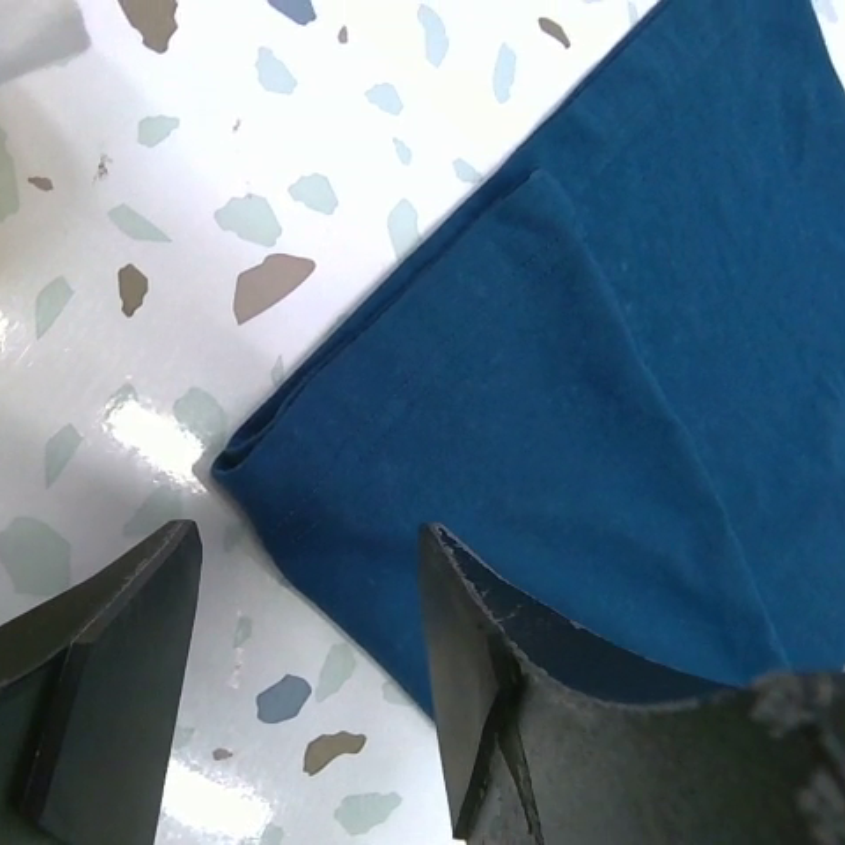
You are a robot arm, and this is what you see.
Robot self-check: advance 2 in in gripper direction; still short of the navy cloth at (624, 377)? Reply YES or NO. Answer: YES
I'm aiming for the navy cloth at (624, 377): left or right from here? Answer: Right for the navy cloth at (624, 377).
